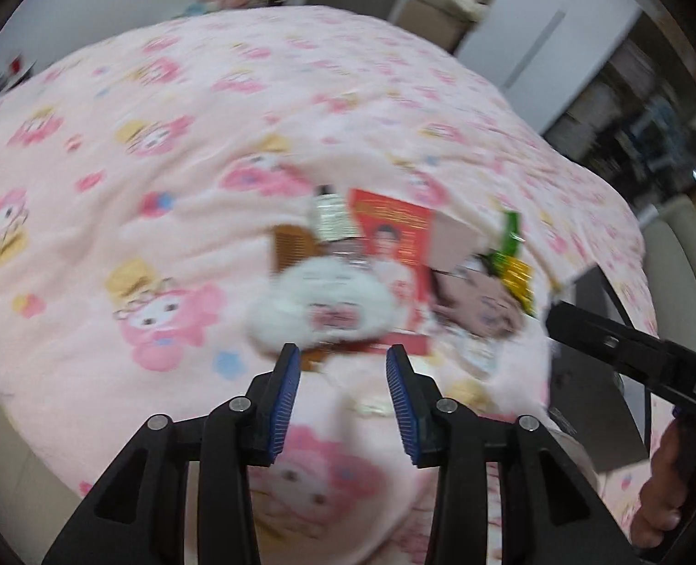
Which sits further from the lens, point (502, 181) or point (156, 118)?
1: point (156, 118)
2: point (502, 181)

2

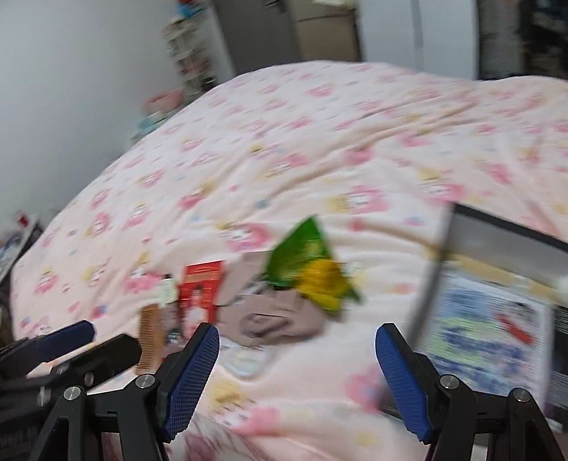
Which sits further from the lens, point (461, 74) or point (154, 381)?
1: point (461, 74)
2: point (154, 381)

1

